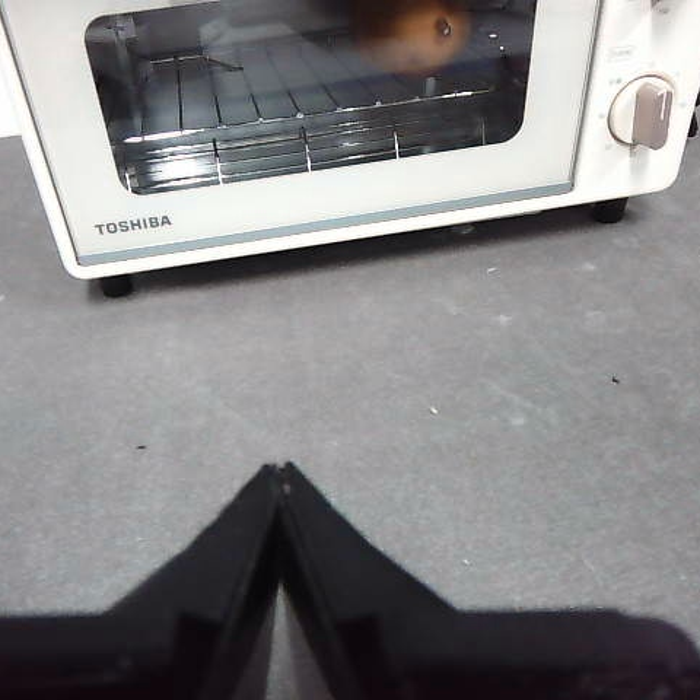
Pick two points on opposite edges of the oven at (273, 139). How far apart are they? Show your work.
Physical size ≈ 36.1 cm
Edge pixels: (25, 139), (686, 139)
Size in the image = 686 - 25 = 661 px
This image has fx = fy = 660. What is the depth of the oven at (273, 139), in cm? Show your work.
Distance from the camera = focal length × physical size / size in the image = 660 × 36.1 / 661 = 36.0 cm
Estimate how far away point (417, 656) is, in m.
0.052
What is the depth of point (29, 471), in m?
0.293
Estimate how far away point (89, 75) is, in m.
0.323
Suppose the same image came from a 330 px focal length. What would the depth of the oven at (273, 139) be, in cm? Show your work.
Distance from the camera = focal length × physical size / size in the image = 330 × 36.1 / 661 = 18.0 cm
